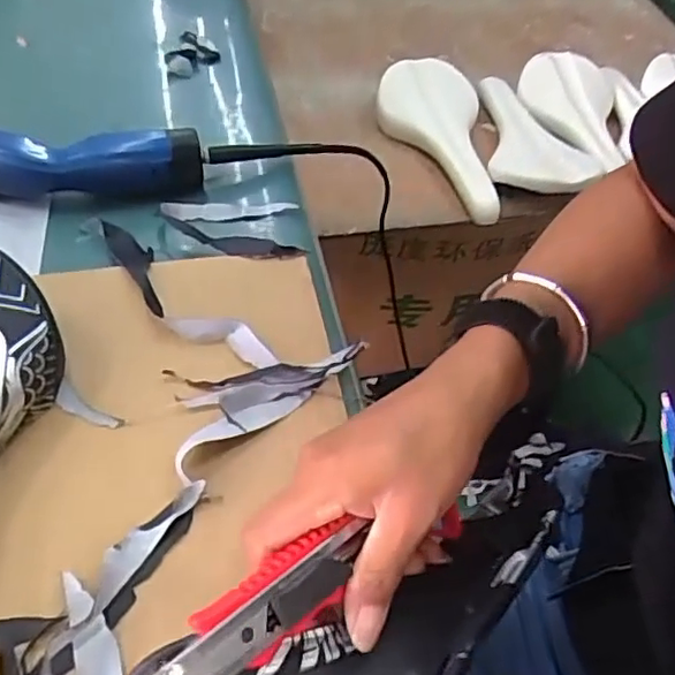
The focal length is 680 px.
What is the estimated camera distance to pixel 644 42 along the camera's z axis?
3.744 feet

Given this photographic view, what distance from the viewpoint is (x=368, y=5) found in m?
1.15

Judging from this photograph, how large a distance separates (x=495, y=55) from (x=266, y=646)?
1.02 meters

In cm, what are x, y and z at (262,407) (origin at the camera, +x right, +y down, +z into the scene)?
(-4.3, 4.0, 39.0)

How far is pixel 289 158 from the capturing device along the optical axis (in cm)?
55.2

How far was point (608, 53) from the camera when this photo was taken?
3.645 ft

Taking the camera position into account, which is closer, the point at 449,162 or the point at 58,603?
the point at 58,603

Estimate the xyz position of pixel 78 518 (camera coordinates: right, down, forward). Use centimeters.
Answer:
(-12.7, 8.9, 34.0)

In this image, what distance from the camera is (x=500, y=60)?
106.4cm

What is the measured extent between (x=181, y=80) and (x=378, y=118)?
32.5 cm

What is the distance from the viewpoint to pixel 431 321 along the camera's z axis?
44.42 inches

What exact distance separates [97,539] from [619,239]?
0.31 meters

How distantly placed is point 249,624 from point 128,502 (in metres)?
0.12

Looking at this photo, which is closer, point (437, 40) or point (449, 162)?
point (449, 162)

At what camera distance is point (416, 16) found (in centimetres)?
113.2

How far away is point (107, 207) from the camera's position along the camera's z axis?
510 mm

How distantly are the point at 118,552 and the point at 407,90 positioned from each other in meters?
0.75

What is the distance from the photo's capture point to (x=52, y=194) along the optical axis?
1.655 feet

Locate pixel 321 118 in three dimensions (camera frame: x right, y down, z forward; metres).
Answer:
(-0.021, -0.296, 0.915)

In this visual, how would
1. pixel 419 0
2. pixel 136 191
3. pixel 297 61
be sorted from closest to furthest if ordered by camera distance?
pixel 136 191 → pixel 297 61 → pixel 419 0

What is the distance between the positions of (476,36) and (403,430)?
1010mm

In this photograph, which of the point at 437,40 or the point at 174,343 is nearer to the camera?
the point at 174,343

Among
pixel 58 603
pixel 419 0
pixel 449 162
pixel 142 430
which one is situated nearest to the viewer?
pixel 58 603
